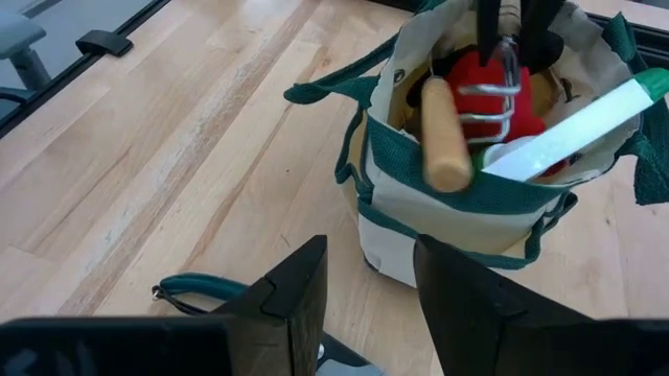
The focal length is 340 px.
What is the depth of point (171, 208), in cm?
28.3
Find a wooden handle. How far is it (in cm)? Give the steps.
Position in the image: (450, 172)
Endpoints: (422, 138), (461, 131)
Apparent size = √((461 - 422)² + (138 - 131)²) = 40 px
True size ≈ 1.7 cm
Distance from the camera = focal length · true size / apparent size = 340 · 1.7 / 40 = 14.4 cm
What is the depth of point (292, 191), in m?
0.299
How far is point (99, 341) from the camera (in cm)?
3.6
